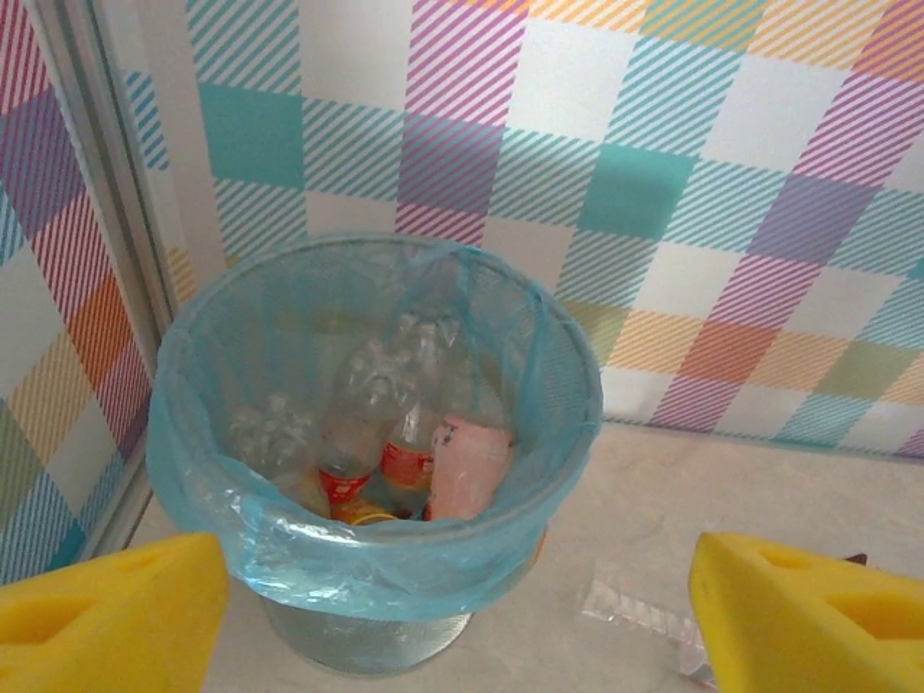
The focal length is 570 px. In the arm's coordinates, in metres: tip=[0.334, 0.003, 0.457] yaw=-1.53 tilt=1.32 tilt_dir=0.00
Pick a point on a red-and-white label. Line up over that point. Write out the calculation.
Red-and-white label: at (406, 468)
Where the gripper would land: below the image
Offset right in the image ≈ 0.004 m
Offset up in the image ≈ 0.253 m
Image right, in the arm's axes = (cos(yaw), sin(yaw)) = (cos(-1.53), sin(-1.53)) = (0.041, -0.999)
Image up, in the arm's axes = (-sin(yaw), cos(yaw)) = (0.999, 0.041)
Move = offset right × image right + offset up × image up = 0.004 × (0.041, -0.999) + 0.253 × (0.999, 0.041) = (0.253, 0.006) m
Goal = tip + move = (0.334, 0.003) + (0.253, 0.006) = (0.587, 0.009) m
Distance to move = √(0.253² + 0.006²) = 0.253 m
Lined up already (within 0.02 m)? 0.253 ≥ 0.02, so no
